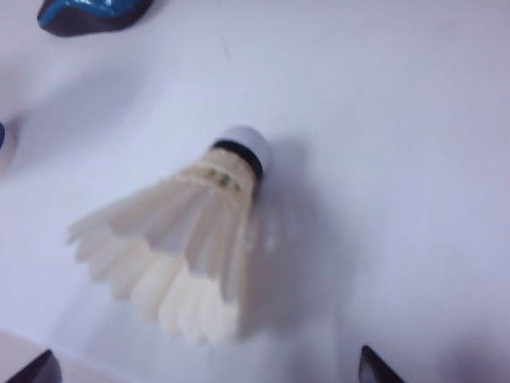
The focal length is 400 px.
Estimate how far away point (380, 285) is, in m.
0.144
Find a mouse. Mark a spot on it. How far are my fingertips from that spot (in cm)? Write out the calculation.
Where the fingertips would meet: pixel (211, 353), depth ≈ 9.6 cm
Mouse: pixel (94, 7), depth ≈ 28.2 cm
Forward = object depth - fingertip depth = 28.2 - 9.6 = 18.6 cm
Right of the fingertips ≈ -9.8 cm
Down from the fingertips ≈ -17.0 cm
Distance = sqrt(forward^2 + right^2 + down^2) = sqrt(18.6^2 + (-9.8)^2 + (-17.0)^2) = 27.0 cm
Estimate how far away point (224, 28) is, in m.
0.261
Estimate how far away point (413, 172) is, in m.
0.164
